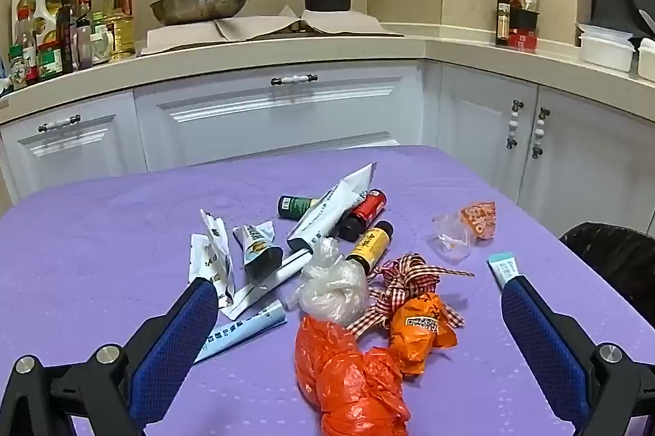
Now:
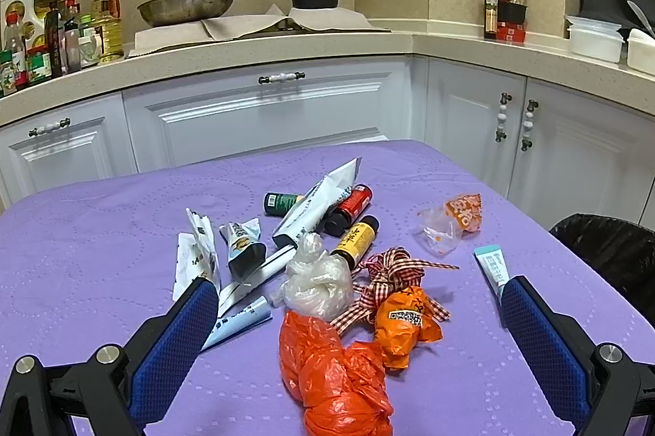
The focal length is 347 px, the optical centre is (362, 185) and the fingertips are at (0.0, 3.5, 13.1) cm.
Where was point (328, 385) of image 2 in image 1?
[346, 390]
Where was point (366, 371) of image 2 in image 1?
[385, 377]
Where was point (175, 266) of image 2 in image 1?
[188, 267]
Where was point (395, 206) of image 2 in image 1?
[410, 211]
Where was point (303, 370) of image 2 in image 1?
[322, 375]
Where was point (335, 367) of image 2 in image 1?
[354, 372]
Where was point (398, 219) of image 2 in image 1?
[412, 224]
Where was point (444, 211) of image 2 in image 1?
[458, 218]
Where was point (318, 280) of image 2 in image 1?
[335, 285]
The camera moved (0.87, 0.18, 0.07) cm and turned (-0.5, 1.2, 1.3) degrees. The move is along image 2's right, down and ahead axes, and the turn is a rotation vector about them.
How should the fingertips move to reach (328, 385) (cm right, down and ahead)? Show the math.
Same point in image 1: (346, 390)
Lens distortion: too large to triangulate
Depth ≈ 15.4 cm
Right of the camera ≈ -1.7 cm
Down from the camera ≈ 10.1 cm
Offset = (right, down, depth) - fingertips = (-1.7, 10.1, 15.4) - (0.0, 3.5, 13.1) = (-1.7, 6.6, 2.3) cm
If I closed now, would that point be between the fingertips? no
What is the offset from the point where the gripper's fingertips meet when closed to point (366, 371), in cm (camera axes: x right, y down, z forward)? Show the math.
Same point in image 1: (385, 377)
Lens distortion: too large to triangulate
Depth ≈ 15.9 cm
Right of the camera ≈ 0.2 cm
Down from the camera ≈ 9.5 cm
Offset = (right, down, depth) - fingertips = (0.2, 9.5, 15.9) - (0.0, 3.5, 13.1) = (0.2, 6.0, 2.8) cm
If I closed now, would that point be between the fingertips? no
